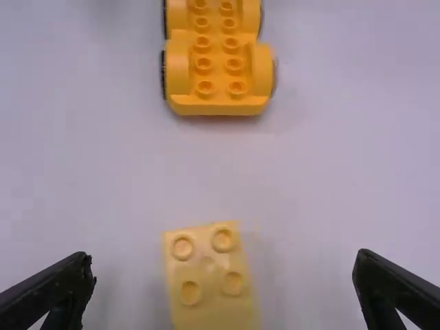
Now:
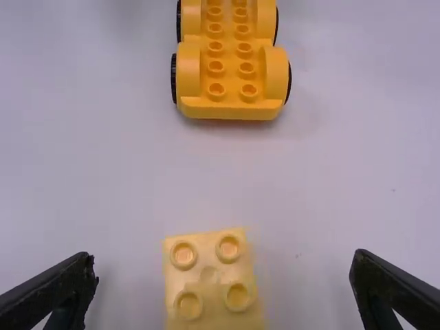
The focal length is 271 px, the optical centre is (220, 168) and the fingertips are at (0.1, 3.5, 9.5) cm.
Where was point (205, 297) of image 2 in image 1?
[203, 284]
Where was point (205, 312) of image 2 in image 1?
[204, 297]
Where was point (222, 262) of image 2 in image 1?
[217, 253]
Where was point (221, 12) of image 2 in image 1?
[206, 6]
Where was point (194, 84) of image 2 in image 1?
[183, 82]
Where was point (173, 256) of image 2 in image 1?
[173, 249]
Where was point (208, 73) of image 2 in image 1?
[197, 71]
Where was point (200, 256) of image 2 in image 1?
[197, 247]
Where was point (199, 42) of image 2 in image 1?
[186, 39]
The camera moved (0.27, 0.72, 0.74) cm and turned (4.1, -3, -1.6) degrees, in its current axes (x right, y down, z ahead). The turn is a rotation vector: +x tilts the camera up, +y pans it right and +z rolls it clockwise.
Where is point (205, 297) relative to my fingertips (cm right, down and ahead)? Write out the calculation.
Match in image 1: (203, 284)
Lens distortion: small
With the camera's turn undone = (203, 284) rotated by (-4.1, 3, 1.6) degrees = (213, 307)
Disparity in y = 307 - 297 = 10 px
Pixels from centre = 307 - 168 = 139 px
Depth = (focal length * move down - pixels from centre * move ahead) / disparity = (271 * 0.72 - 139 * 0.74) / 10 = (195.12 - 102.86) / 10 = 92.26 / 10 = 9.2 cm
Right of the camera = (x - centre x) * depth / focal length = (205 - 220) * 9.2 / 271 = -0.5 cm
Down from the camera = (y - centre y) * depth / focal length = (297 - 168) * 9.2 / 271 = 4.4 cm
From the fingertips = (right, down, depth) - fingertips = (-0.5, 4.4, 9.2) - (0.1, 3.5, 9.5) = (-0.6, 0.9, -0.3) cm
Is that point where the fingertips would close? yes
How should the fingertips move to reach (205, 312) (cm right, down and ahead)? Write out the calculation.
Match in image 1: (204, 297)
Lens distortion: small
With the camera's turn undone = (204, 297) rotated by (-4.1, 3, 1.6) degrees = (214, 321)
Disparity in x = 214 - 205 = 9 px, too small to triangulate
Depth ~ 8.7 cm
Right of the camera = (x - centre x) * depth / focal length = (205 - 220) * 8.7 / 271 = -0.5 cm
Down from the camera = (y - centre y) * depth / focal length = (312 - 168) * 8.7 / 271 = 4.6 cm
From the fingertips = (right, down, depth) - fingertips = (-0.5, 4.6, 8.7) - (0.1, 3.5, 9.5) = (-0.6, 1.1, -0.8) cm
Is that point where the fingertips would close? yes
